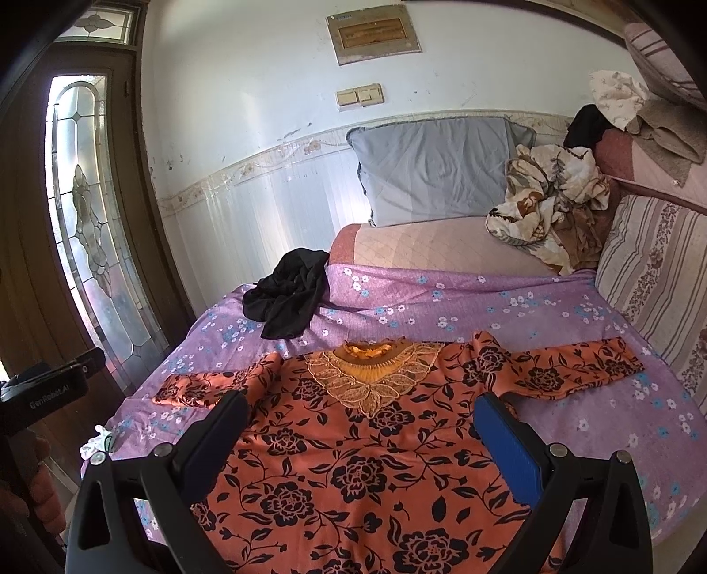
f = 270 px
How far into the scene is the spot at pixel 400,277, counting from the camera (inches)? Return JSON. Answer: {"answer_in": 28.9}
Tell me which of the spot at pixel 186,460 and the crumpled black garment at 290,304 is more distant from the lens. Return JSON. Answer: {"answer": "crumpled black garment at 290,304"}
What's the distance to the grey pillow at 437,168 from the camera position (inches)? Return JSON. Answer: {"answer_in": 29.7}
